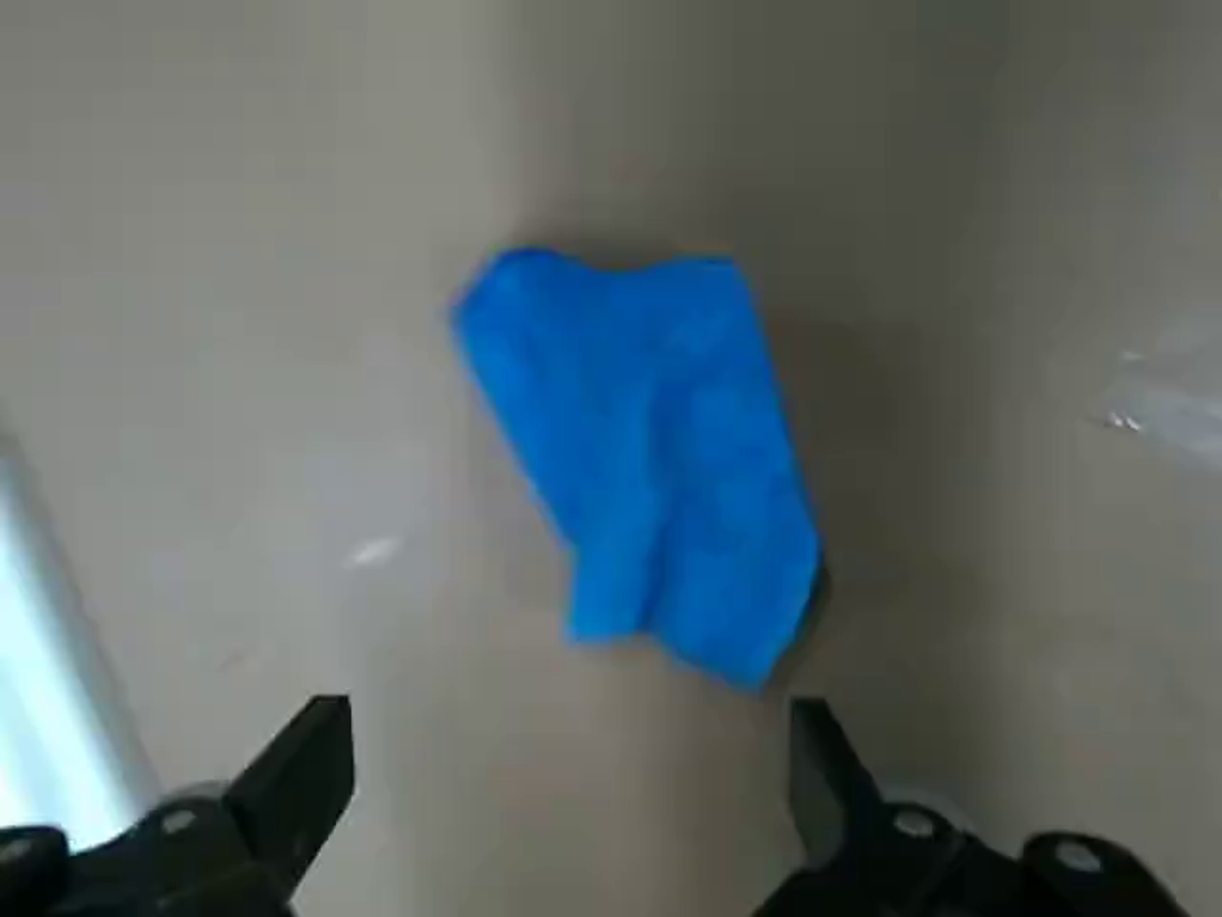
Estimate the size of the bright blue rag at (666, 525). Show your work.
Physical size ≈ 17.0 cm
Endpoints: (590, 268), (710, 671)
Size in the image = sqrt((710 - 590)^2 + (671 - 268)^2) = 420 px
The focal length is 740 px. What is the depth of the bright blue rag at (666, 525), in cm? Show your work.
Distance = focal length * physical size / size in the image = 740 * 17.0 / 420 = 30.0 cm
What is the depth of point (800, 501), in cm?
29.3
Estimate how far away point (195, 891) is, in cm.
7.6
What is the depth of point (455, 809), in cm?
32.4
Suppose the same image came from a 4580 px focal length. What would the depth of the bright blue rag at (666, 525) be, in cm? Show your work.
Distance = focal length * physical size / size in the image = 4580 * 17.0 / 420 = 185.4 cm
